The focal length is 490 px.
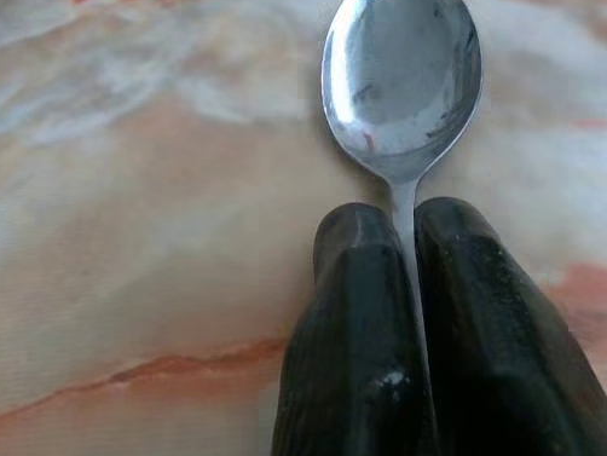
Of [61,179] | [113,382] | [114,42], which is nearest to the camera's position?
[113,382]

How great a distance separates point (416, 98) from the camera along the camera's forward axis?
13.1 cm

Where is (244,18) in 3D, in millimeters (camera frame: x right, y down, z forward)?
(-20, -73, 173)

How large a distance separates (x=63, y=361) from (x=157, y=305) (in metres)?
0.02

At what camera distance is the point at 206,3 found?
0.18 metres

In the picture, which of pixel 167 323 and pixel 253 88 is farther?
pixel 253 88

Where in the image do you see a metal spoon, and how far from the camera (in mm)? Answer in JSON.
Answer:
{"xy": [403, 65], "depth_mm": 133}

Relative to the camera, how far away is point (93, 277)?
0.13 meters

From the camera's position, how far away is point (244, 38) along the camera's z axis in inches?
6.56

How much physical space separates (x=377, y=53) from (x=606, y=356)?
0.309 ft

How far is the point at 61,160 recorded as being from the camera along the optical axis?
0.502ft

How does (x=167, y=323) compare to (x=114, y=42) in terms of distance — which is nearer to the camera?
(x=167, y=323)

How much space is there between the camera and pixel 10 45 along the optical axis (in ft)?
0.64

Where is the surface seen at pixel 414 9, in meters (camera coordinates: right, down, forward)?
(0.031, -0.061, 0.134)

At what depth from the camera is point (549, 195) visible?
111 millimetres

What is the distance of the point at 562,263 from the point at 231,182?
0.08m

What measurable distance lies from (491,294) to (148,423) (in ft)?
0.25

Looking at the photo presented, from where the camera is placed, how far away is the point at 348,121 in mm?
137
